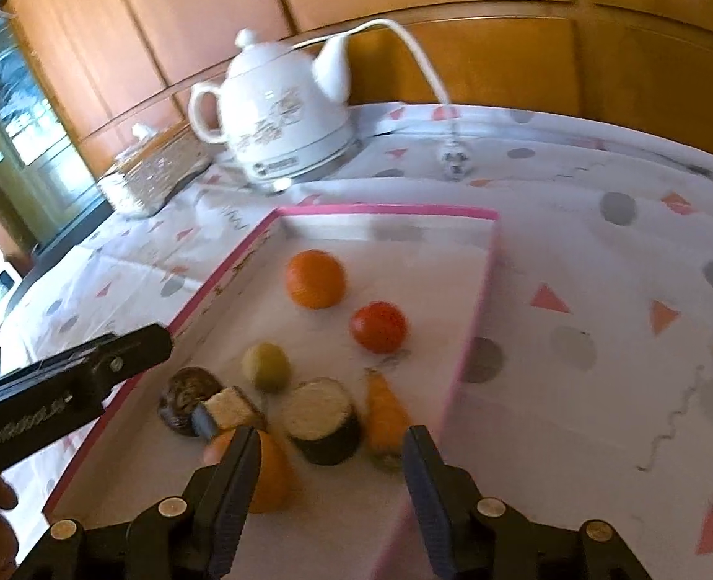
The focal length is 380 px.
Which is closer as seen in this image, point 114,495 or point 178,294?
point 114,495

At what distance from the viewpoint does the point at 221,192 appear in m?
0.476

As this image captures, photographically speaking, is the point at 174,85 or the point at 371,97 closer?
the point at 371,97

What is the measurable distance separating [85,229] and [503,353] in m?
0.852

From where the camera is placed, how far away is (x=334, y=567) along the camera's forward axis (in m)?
0.128

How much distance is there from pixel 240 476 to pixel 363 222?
0.229 metres

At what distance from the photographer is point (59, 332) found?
363mm

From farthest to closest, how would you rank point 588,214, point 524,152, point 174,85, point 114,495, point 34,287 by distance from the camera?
1. point 174,85
2. point 34,287
3. point 524,152
4. point 588,214
5. point 114,495

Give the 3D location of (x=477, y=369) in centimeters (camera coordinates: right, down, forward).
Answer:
(6.3, 4.0, 18.8)

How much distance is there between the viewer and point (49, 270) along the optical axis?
0.562m

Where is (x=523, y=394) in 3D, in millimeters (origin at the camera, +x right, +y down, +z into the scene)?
(83, 50, 171)

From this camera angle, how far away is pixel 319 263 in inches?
9.13

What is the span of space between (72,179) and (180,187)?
3.772 m

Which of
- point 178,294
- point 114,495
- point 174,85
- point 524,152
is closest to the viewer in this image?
point 114,495

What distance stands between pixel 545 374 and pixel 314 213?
0.692 feet

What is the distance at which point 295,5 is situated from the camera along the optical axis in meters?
0.424

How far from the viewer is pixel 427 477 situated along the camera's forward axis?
0.085 meters

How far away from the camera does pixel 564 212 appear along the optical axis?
0.850 ft

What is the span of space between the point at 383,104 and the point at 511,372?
0.407 metres

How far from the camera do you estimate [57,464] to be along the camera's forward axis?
209 millimetres

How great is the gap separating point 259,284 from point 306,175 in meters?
0.184

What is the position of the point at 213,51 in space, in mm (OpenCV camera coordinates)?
(-242, -433, 550)

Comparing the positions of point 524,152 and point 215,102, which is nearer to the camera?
point 524,152
